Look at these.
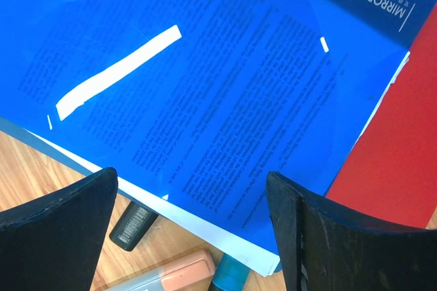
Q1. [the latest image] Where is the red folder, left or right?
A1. Right.

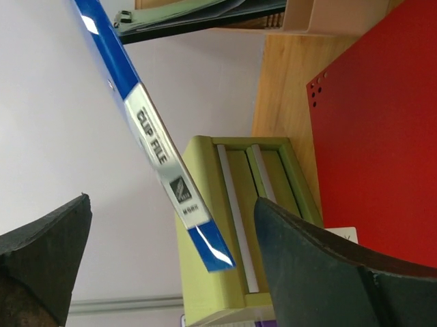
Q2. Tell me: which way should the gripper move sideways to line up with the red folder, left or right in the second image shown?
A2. Right.

